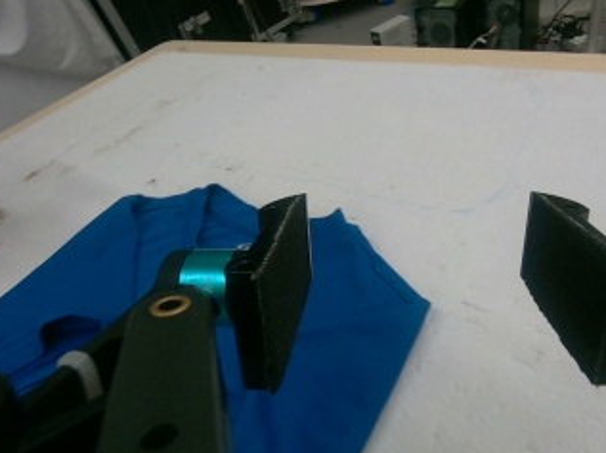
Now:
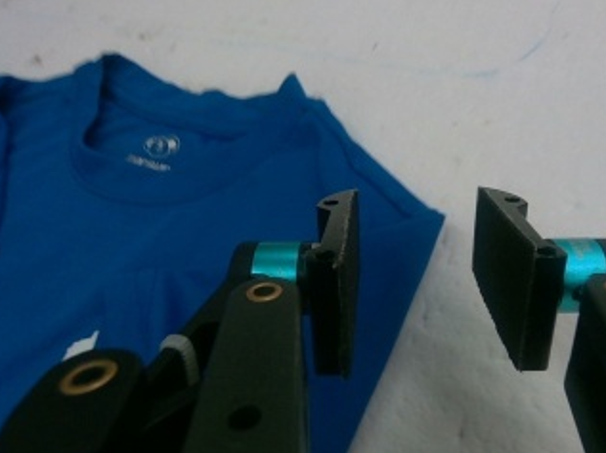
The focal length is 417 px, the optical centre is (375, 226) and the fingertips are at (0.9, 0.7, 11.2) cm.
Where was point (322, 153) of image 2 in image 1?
[355, 260]
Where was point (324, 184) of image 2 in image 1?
[356, 281]
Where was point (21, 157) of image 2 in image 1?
[146, 251]
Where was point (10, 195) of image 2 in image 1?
[141, 278]
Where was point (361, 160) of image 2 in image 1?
[380, 265]
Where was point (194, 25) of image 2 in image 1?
[266, 163]
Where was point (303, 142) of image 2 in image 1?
[343, 252]
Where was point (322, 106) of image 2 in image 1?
[356, 228]
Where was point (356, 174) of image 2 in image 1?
[376, 274]
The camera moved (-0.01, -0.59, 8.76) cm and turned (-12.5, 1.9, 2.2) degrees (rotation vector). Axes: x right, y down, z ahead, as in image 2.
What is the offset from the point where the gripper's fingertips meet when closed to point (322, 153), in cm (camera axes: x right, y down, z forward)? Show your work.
Match in image 1: (355, 260)
Lens distortion: small, but the parallax is too slight for a reliable depth
Depth ≈ 15.4 cm
Right of the camera = (x − centre x) × depth / focal length = (322 − 375) × 15.4 / 417 = -2.0 cm
Down from the camera = (y − centre y) × depth / focal length = (153 − 226) × 15.4 / 417 = -2.7 cm
Offset = (right, down, depth) − fingertips = (-2.0, -2.7, 15.4) − (0.9, 0.7, 11.2) = (-2.9, -3.4, 4.2) cm
If I closed now, would that point be between the fingertips? no
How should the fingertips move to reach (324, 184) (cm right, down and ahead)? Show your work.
Match in image 1: (356, 281)
Lens distortion: small
With the camera's turn undone = (356, 281) rotated by (12.5, -1.9, -2.2) degrees = (343, 191)
Disparity in x = 343 − 324 = 19 px
Pixels from centre = 343 − 375 = -32 px
Depth = (focal length × move right − pixels from centre × move ahead) / disparity = (417 × (-0.01) − (-32) × 8.76) / 19 = (-4.17 − (-280.32)) / 19 = 276.15 / 19 = 14.5 cm
Right of the camera = (x − centre x) × depth / focal length = (324 − 375) × 14.5 / 417 = -1.8 cm
Down from the camera = (y − centre y) × depth / focal length = (184 − 226) × 14.5 / 417 = -1.5 cm
Offset = (right, down, depth) − fingertips = (-1.8, -1.5, 14.5) − (0.9, 0.7, 11.2) = (-2.7, -2.2, 3.3) cm
If I closed now, would that point be between the fingertips? no
